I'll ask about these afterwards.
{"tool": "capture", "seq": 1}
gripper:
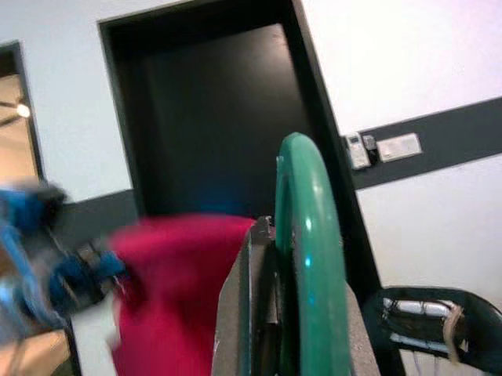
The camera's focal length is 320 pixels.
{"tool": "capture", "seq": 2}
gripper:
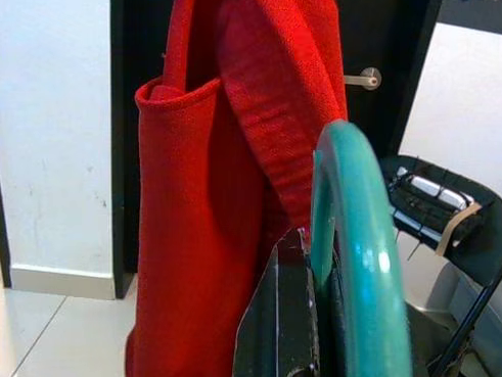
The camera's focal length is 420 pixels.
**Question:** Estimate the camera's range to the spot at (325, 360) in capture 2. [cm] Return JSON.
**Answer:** {"answer_cm": 6.9}

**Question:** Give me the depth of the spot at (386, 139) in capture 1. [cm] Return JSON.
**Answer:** {"answer_cm": 121.5}

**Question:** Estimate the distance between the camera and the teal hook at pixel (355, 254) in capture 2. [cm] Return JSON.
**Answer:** {"answer_cm": 5.5}

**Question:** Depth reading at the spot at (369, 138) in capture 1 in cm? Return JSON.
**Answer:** {"answer_cm": 119.9}

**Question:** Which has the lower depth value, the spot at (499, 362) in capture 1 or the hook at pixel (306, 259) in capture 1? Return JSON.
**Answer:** {"answer": "hook at pixel (306, 259) in capture 1"}

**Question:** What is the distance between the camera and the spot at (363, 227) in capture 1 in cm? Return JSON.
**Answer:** {"answer_cm": 117.9}

